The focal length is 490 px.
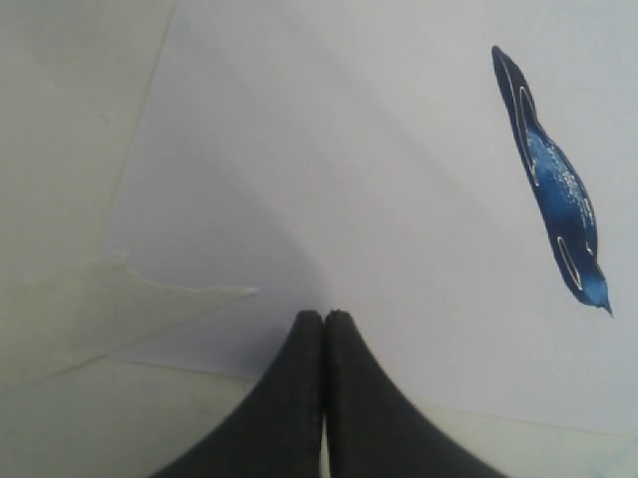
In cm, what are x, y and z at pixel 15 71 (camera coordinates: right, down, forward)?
(-6.5, -3.1, 10.6)

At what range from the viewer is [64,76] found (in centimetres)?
11.1

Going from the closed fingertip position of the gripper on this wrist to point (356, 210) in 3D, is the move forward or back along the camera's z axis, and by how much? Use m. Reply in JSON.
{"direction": "forward", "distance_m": 0.022}

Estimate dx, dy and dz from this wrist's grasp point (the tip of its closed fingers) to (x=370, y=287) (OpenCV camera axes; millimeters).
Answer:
(14, -11, 24)

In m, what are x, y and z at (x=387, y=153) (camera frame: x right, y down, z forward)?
(0.021, -0.019, 0.147)

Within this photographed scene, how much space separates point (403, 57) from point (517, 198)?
63 mm

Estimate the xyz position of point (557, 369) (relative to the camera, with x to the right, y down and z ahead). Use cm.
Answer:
(8.5, 5.4, 17.5)

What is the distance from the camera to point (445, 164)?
15.6 cm

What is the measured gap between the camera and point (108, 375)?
0.373 ft

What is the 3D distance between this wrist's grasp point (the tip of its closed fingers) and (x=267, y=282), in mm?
24

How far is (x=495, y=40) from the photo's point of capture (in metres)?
0.166

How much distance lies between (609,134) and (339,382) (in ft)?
0.530

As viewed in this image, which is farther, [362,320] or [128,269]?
[362,320]

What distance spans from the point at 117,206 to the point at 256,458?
0.073 meters

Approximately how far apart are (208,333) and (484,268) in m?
0.092

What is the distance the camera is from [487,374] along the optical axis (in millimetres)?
162

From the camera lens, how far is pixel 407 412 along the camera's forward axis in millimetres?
76

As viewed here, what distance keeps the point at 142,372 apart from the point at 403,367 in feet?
0.244

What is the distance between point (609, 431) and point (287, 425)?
0.558 feet

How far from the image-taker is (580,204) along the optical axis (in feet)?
0.595

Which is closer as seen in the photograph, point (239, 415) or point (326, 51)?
point (239, 415)

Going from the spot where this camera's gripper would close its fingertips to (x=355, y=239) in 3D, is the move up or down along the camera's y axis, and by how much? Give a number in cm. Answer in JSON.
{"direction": "up", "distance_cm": 2.5}

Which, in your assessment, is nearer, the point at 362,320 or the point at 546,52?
the point at 362,320

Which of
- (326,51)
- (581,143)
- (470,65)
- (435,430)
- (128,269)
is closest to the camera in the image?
(435,430)

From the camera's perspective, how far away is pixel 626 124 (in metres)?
0.193

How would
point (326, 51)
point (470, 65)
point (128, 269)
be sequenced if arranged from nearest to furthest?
point (128, 269) < point (326, 51) < point (470, 65)

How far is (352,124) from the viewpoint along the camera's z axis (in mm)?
142
